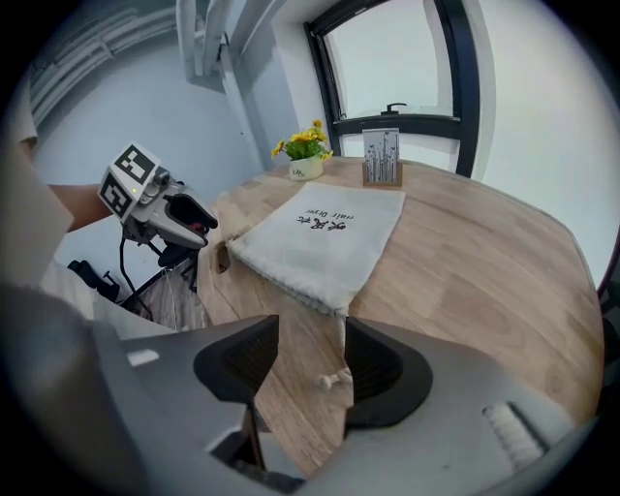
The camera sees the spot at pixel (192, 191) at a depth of 22cm.
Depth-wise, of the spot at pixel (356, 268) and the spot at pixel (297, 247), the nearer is the spot at pixel (356, 268).
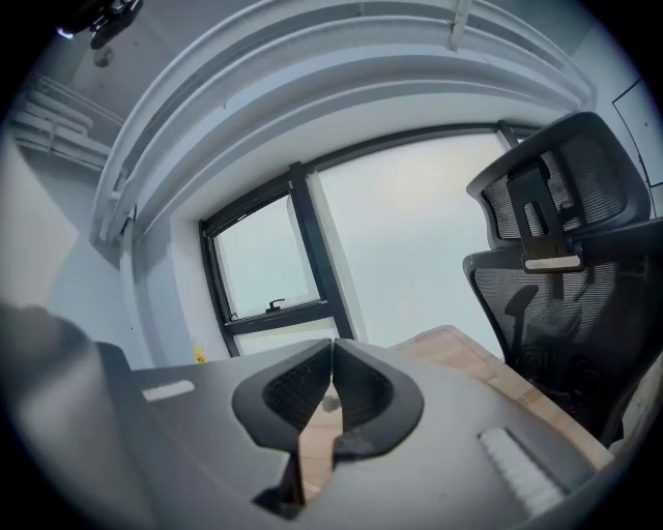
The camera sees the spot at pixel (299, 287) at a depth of 97cm.
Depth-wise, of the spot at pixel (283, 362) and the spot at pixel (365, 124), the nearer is the spot at pixel (283, 362).
